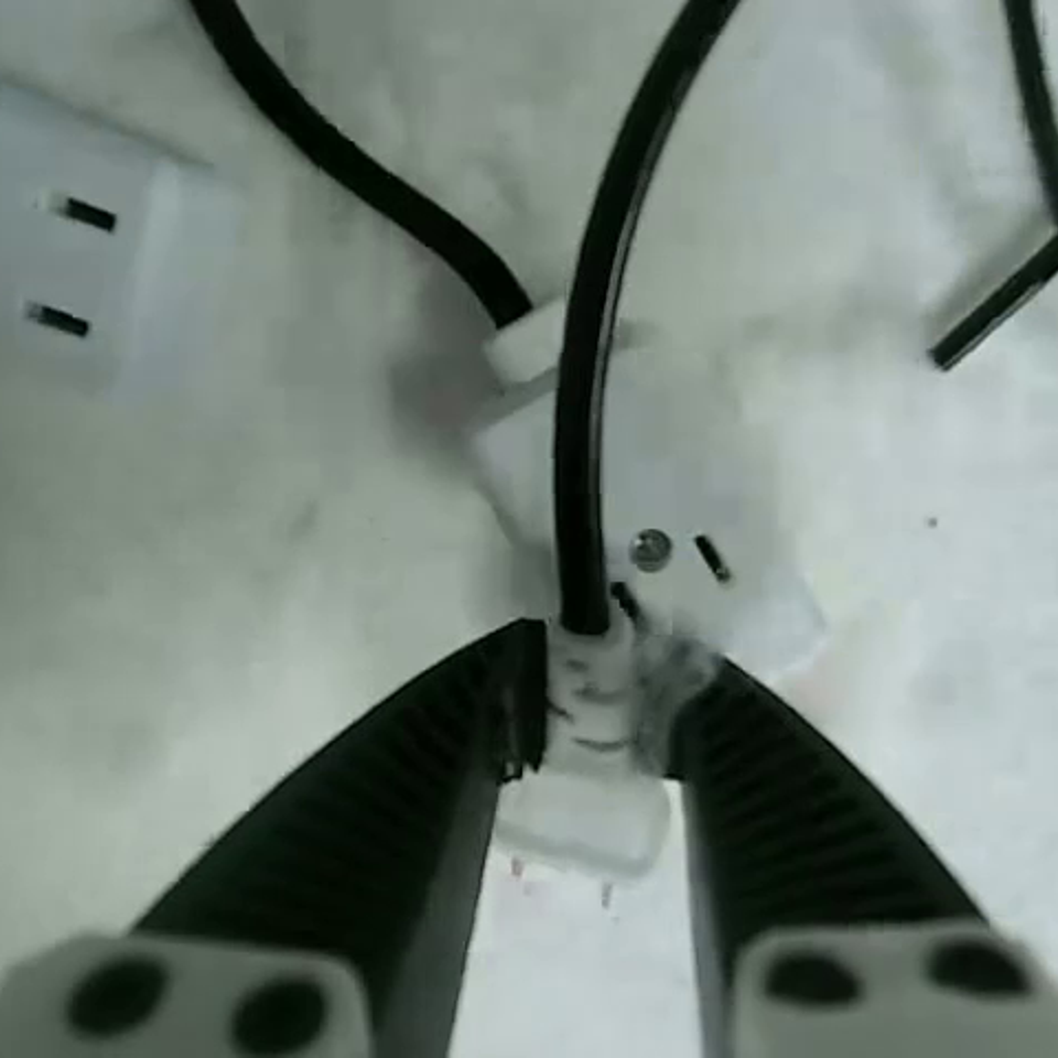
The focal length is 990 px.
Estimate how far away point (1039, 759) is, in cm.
16.3
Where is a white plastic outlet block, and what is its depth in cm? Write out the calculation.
Pixel: (60, 243)
Edges: (30, 360), (71, 110)
Size in the image = √((71 - 30)² + (360 - 110)²) = 253 px
True size ≈ 2.8 cm
Depth = focal length · true size / size in the image = 990 · 2.8 / 253 = 11.0 cm
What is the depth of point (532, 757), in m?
0.124
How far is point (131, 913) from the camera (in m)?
0.153
